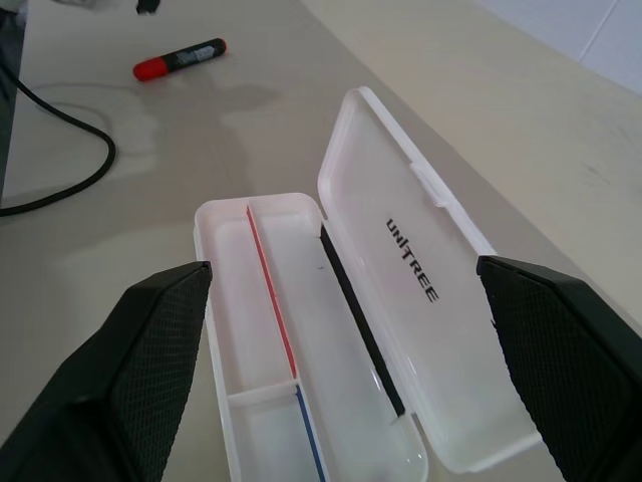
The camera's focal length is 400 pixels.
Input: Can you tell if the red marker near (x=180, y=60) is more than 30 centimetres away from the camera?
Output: yes
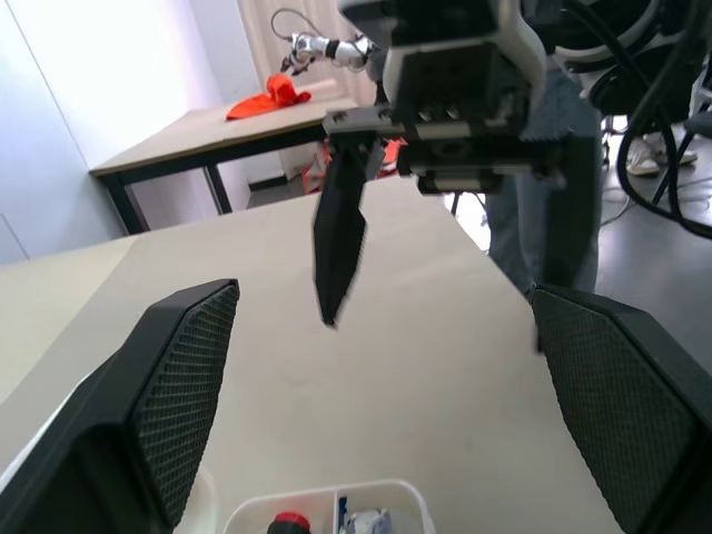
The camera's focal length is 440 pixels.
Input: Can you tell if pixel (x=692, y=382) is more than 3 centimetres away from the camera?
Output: yes
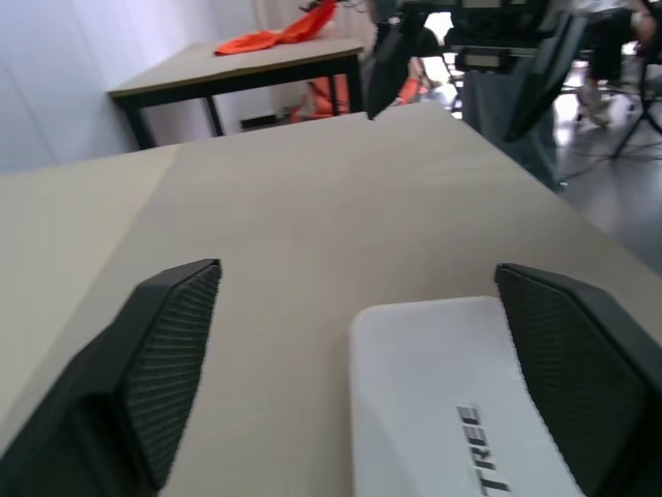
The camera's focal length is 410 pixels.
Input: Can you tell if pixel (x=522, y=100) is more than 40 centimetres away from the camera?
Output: no
